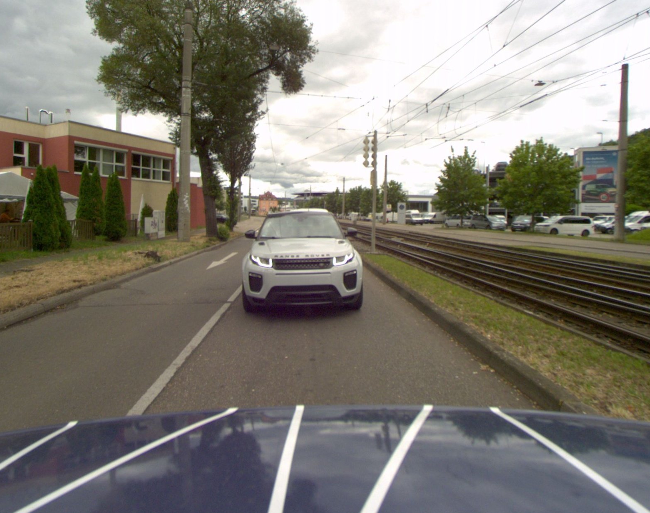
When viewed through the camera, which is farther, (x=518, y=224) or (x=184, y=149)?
(x=518, y=224)

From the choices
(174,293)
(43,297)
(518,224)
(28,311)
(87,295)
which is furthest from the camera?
(518,224)

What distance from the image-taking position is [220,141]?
19.5 meters

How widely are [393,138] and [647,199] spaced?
15344 millimetres

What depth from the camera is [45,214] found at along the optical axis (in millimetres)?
12520

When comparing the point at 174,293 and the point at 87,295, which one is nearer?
the point at 87,295

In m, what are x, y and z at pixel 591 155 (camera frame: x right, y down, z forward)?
(36.34, -14.05, 53.25)

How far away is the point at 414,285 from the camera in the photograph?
27.6ft

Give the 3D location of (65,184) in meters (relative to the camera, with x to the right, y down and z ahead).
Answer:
(-15.75, -4.36, 21.63)

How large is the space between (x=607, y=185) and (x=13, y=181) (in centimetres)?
6427

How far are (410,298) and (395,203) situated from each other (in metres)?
62.3

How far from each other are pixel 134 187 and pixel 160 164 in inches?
128

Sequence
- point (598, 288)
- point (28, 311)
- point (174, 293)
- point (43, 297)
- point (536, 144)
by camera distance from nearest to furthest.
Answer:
point (28, 311) → point (43, 297) → point (174, 293) → point (598, 288) → point (536, 144)

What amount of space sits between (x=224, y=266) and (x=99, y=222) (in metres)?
7.72

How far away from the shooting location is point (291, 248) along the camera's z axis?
243 inches

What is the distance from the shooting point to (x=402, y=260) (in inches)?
565

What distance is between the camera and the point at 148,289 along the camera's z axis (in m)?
8.65

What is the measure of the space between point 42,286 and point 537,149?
36716 millimetres

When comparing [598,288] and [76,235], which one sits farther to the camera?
[76,235]

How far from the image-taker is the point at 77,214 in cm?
1576

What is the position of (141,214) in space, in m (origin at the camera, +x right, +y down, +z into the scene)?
(-11.64, -2.68, 23.07)

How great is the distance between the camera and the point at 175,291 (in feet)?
27.8

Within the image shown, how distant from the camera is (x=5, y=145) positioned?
20.6 meters
